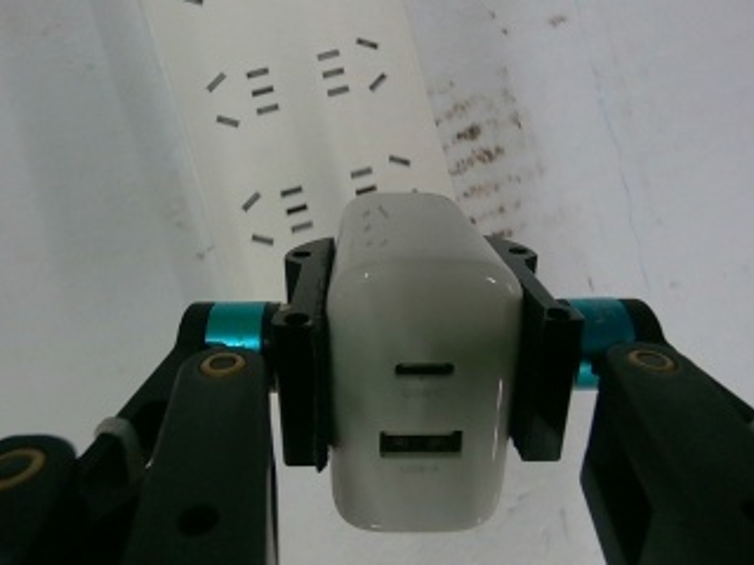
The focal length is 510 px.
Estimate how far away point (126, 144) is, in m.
0.20
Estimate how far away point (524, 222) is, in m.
0.21
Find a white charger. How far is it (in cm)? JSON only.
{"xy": [422, 377], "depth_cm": 8.3}
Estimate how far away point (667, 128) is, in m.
0.22
